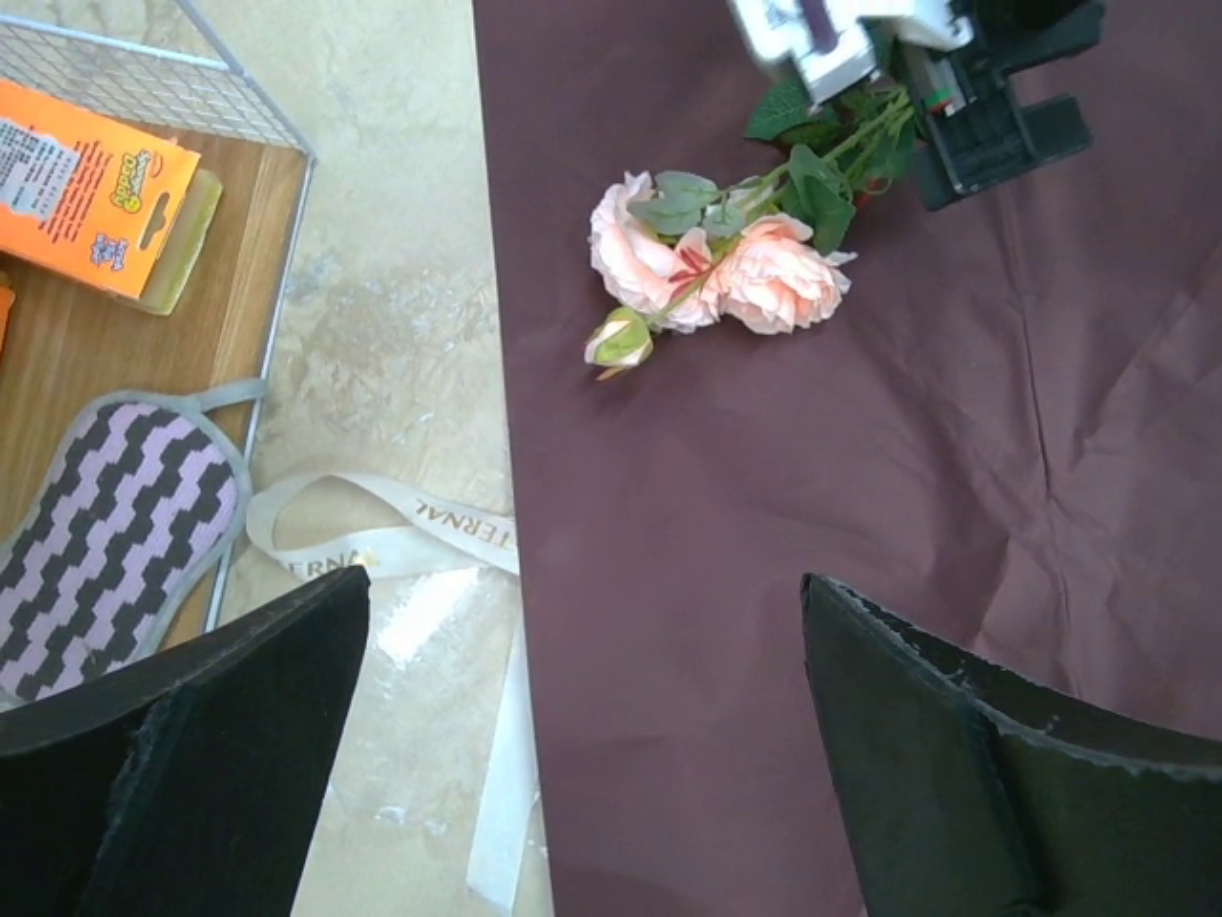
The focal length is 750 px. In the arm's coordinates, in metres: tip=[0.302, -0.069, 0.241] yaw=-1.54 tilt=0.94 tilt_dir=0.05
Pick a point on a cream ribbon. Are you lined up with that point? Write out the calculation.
Cream ribbon: pixel (451, 535)
Where the gripper would land, going straight down: (610, 557)
Error right in the image ≈ -0.078 m
Error up in the image ≈ 0.010 m
Image right, in the arm's axes = (cos(yaw), sin(yaw)) = (cos(-1.54), sin(-1.54)) = (0.031, -1.000)
Image up, in the arm's axes = (-sin(yaw), cos(yaw)) = (1.000, 0.031)
Move = error right × image right + error up × image up = -0.078 × (0.031, -1.000) + 0.010 × (1.000, 0.031) = (0.008, 0.078) m
Goal = tip + move = (0.302, -0.069) + (0.008, 0.078) = (0.310, 0.009) m
Length of the move = √(0.008² + 0.078²) = 0.078 m
Lined up (within 0.02 m)? 0.078 ≥ 0.02, so no
